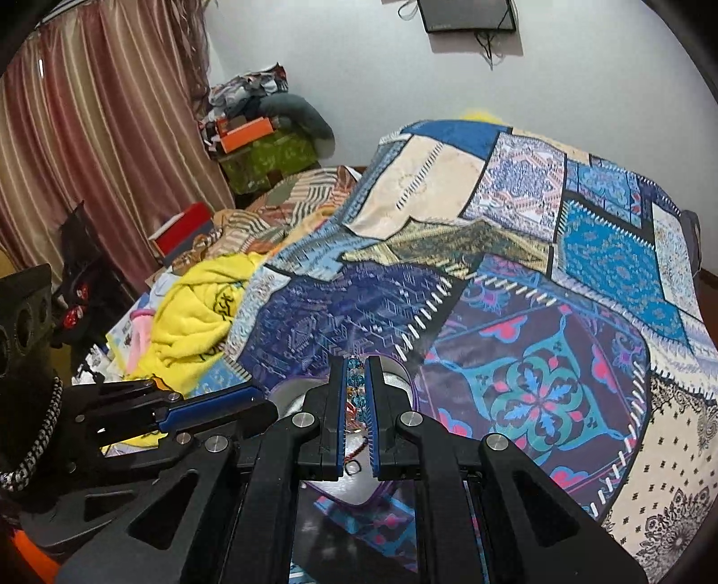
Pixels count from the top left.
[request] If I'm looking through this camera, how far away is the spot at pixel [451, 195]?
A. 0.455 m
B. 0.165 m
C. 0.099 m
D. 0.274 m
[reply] A
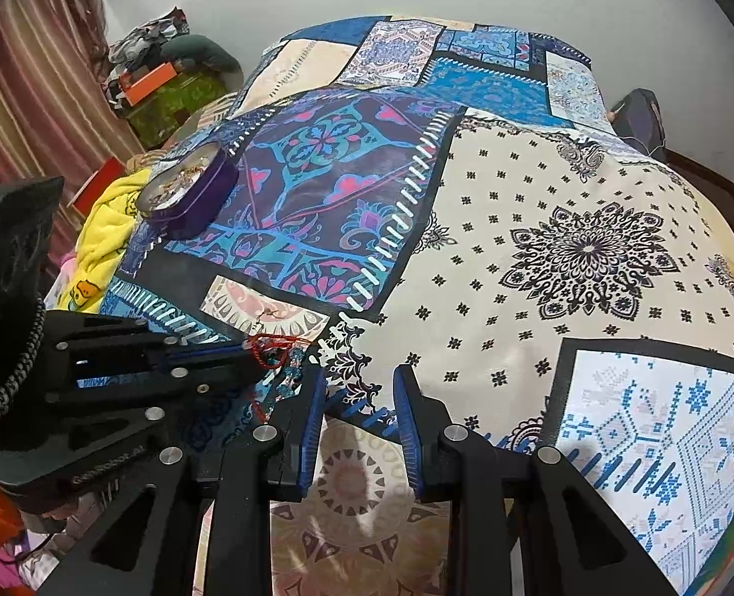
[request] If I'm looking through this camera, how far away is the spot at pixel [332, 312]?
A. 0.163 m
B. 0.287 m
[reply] A
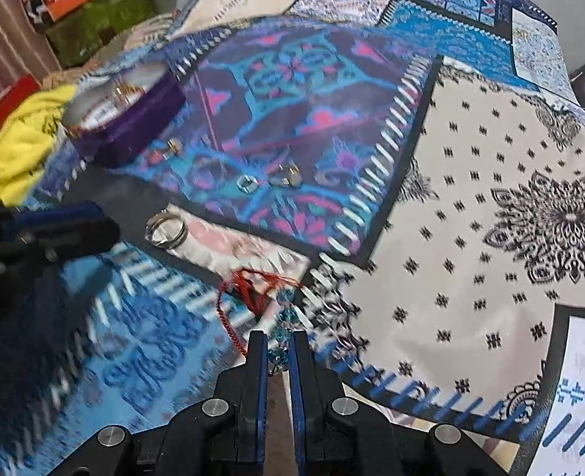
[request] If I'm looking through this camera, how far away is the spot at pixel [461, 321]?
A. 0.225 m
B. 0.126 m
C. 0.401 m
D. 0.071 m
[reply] B
